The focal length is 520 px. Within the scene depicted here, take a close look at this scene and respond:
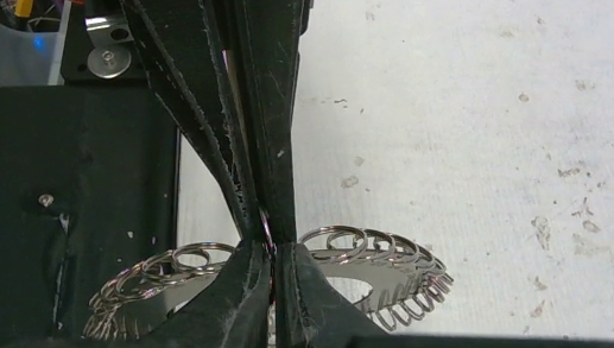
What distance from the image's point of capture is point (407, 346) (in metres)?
0.034

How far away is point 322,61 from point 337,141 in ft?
0.223

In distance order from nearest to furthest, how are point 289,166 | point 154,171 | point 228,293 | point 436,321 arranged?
point 228,293
point 289,166
point 436,321
point 154,171

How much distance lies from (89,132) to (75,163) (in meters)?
0.024

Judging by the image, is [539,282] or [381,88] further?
[381,88]

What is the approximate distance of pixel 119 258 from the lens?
0.978ft

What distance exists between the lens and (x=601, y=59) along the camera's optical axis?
0.396 metres

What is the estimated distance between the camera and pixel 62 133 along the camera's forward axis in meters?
0.332

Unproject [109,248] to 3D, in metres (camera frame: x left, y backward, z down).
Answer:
(0.117, -0.300, 0.045)

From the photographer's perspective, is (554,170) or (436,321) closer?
(436,321)

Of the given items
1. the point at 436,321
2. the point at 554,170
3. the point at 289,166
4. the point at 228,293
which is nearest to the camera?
the point at 228,293

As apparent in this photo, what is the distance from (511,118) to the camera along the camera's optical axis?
1.200 feet

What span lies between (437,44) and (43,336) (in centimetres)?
32.8

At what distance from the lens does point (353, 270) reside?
0.547 ft

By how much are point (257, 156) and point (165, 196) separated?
19.3 centimetres

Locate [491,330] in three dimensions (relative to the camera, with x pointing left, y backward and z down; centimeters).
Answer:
(-10.5, -29.6, 9.0)

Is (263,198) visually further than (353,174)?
No

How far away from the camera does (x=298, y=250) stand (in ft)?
0.439

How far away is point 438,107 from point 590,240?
0.421 feet

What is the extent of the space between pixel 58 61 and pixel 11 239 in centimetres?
13.5

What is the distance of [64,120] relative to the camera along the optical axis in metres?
0.336

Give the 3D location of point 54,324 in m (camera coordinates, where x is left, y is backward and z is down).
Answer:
(0.141, -0.277, 0.084)

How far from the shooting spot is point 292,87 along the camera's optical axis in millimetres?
138
